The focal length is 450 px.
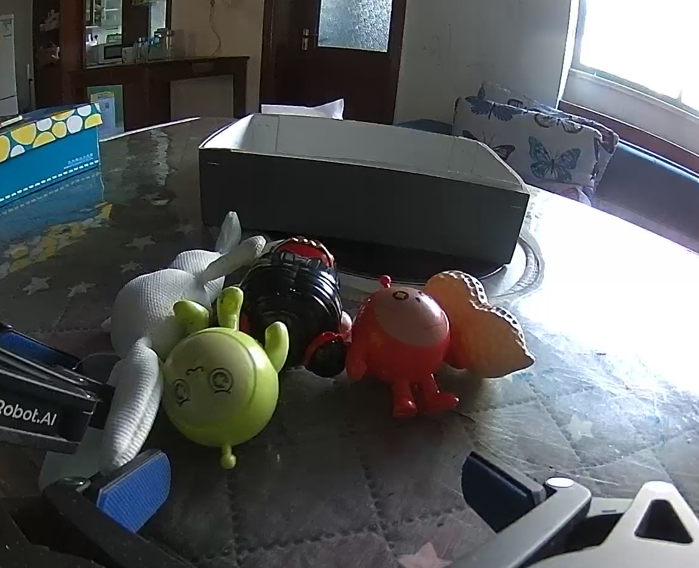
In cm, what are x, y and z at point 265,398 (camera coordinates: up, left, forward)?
(-4.4, 3.2, 16.6)

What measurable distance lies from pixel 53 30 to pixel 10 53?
0.515 meters

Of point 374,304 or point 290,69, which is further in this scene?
point 290,69

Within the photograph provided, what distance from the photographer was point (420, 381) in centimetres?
21.5

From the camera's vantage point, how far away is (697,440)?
8.28 inches

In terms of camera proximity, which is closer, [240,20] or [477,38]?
[477,38]

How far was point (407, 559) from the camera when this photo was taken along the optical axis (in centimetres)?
14.4

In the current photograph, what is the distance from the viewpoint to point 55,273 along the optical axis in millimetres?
290

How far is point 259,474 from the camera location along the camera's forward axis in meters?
0.172

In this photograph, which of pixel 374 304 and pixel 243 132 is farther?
pixel 243 132

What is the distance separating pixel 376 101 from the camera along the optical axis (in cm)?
226.4

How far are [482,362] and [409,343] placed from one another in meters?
0.049

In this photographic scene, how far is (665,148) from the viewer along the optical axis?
1717mm

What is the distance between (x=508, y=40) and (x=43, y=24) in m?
3.956

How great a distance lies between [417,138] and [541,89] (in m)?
1.644

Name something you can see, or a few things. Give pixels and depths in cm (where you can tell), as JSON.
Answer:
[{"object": "green toy", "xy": [219, 392], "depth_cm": 15.8}, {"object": "box", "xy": [365, 203], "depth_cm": 38.3}, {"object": "red toy", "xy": [402, 343], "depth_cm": 21.0}, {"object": "rabbit", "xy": [164, 301]}]

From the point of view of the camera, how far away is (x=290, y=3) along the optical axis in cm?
222.9

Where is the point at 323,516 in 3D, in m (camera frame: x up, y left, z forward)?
(-0.090, 0.009, 0.158)
